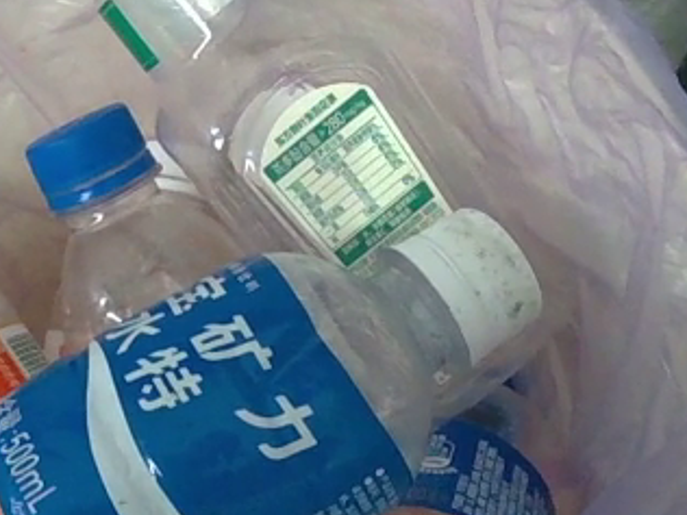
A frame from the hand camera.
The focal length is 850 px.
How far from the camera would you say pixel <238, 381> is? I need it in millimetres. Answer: Its depth is about 149 millimetres.
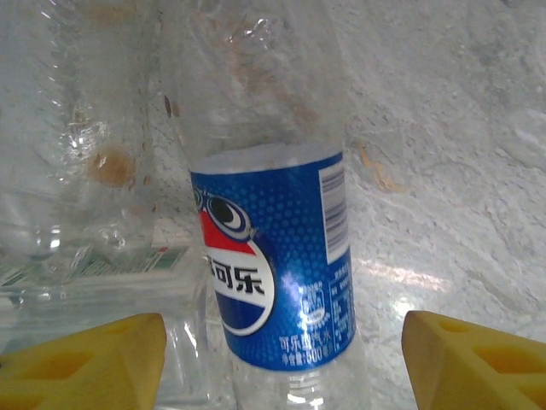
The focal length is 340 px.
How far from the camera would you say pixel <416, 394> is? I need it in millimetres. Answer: Its depth is about 85 millimetres.
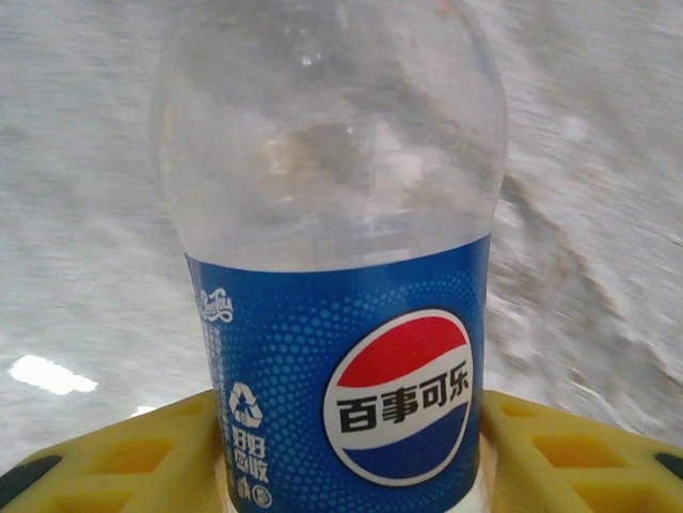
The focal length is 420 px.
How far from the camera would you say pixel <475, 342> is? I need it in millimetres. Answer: Its depth is about 71 millimetres.
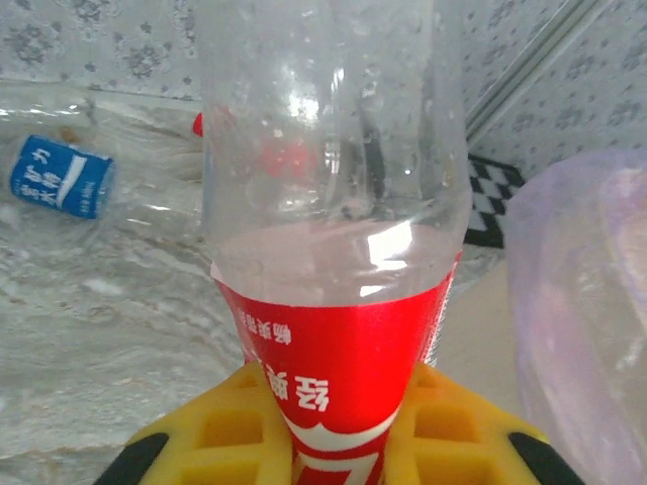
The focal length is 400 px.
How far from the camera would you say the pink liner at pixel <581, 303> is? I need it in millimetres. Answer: Its depth is about 181 millimetres.
